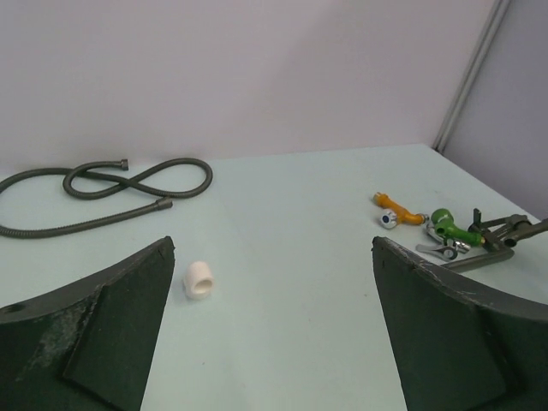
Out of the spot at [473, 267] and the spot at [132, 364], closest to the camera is the spot at [132, 364].
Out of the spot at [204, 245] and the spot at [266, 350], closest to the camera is the spot at [266, 350].
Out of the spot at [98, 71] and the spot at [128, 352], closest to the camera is the spot at [128, 352].
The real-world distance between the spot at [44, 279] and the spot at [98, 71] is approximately 36.9cm.
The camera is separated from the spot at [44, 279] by 45.6cm.
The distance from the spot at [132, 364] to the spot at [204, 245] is 44.9cm.
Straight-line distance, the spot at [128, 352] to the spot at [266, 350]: 34.0cm.
